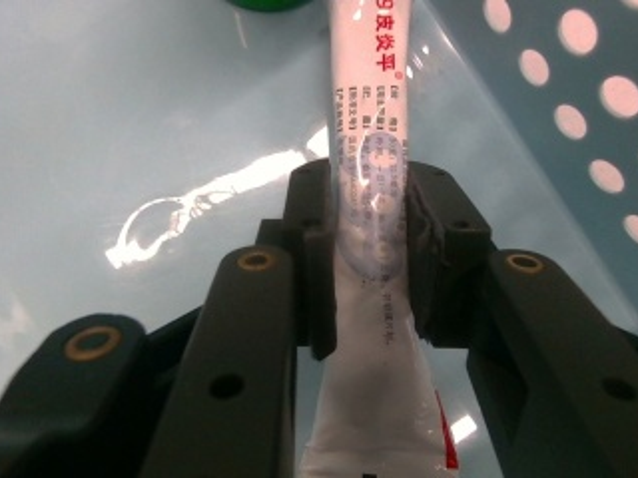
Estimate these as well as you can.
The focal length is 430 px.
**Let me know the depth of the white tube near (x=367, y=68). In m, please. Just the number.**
0.089

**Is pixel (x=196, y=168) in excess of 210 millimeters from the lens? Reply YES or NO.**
NO

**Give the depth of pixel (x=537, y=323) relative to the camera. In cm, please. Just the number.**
6.3

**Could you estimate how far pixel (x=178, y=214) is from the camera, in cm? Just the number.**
11.6

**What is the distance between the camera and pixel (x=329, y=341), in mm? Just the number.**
85

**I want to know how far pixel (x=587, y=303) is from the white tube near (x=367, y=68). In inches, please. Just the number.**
2.4

